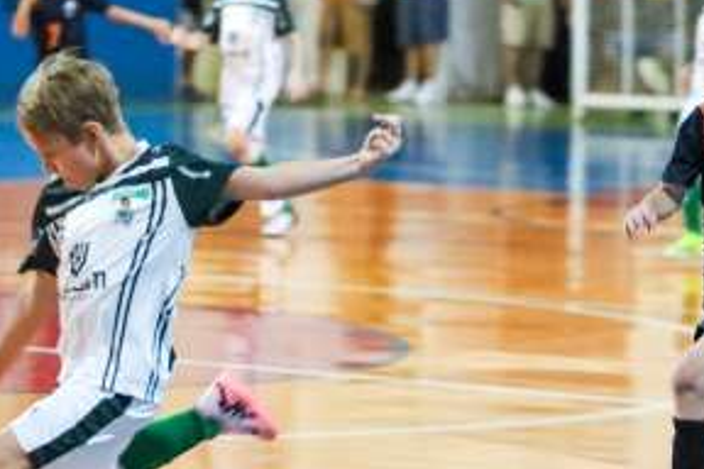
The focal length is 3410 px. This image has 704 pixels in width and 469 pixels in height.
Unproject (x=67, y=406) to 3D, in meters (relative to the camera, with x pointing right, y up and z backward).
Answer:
(-0.78, -0.47, -9.26)

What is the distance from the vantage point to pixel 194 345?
1650 centimetres

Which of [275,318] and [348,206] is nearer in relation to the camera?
[275,318]

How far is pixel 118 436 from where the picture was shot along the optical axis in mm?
9401

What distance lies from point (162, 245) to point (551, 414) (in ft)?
17.1

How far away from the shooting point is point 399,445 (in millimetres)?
13390

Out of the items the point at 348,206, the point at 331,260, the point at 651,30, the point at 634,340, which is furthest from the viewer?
the point at 651,30

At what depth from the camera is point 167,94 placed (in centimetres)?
3686

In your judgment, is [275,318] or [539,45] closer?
[275,318]

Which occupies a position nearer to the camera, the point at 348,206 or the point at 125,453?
the point at 125,453

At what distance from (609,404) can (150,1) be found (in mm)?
22117

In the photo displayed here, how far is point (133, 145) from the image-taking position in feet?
31.0

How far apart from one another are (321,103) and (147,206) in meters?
27.5

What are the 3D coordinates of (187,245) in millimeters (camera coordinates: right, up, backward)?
(-458, -31, -9458)

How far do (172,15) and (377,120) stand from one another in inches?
1102

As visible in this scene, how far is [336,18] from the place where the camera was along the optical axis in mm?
37787

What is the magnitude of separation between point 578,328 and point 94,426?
27.6ft

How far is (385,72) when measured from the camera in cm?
3884

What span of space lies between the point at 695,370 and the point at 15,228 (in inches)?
461

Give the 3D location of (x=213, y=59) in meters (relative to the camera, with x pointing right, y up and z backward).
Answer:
(-1.51, 1.91, -37.20)

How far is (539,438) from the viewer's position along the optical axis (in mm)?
13664

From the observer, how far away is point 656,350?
16.7 metres

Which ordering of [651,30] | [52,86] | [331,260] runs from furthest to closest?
[651,30]
[331,260]
[52,86]
